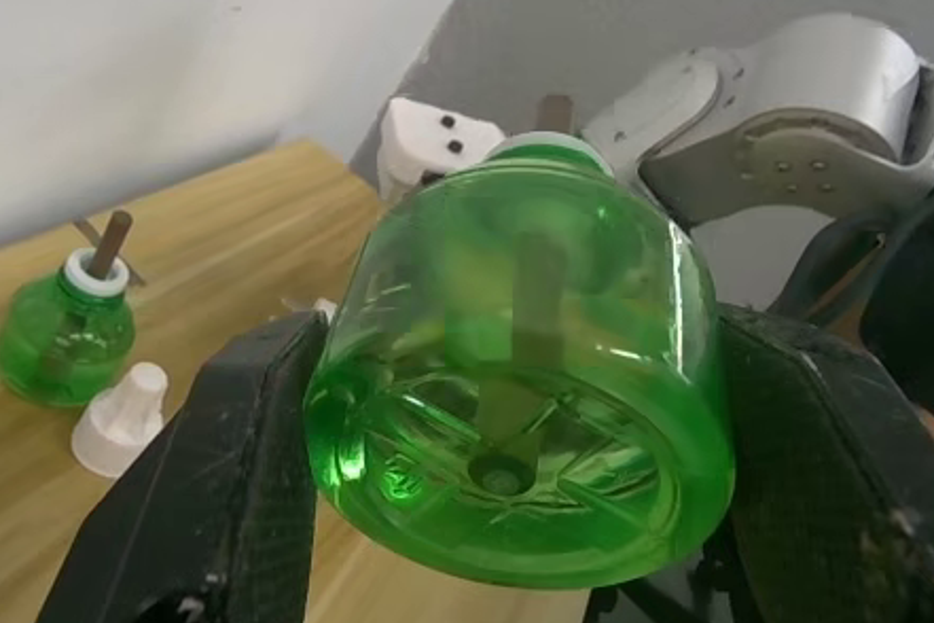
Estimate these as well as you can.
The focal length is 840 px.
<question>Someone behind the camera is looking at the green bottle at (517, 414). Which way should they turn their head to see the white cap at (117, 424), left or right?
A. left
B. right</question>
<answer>A</answer>
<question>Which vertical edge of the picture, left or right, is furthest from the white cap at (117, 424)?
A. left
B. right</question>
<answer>B</answer>
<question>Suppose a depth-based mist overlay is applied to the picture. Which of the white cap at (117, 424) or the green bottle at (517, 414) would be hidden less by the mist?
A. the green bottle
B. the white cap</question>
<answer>A</answer>
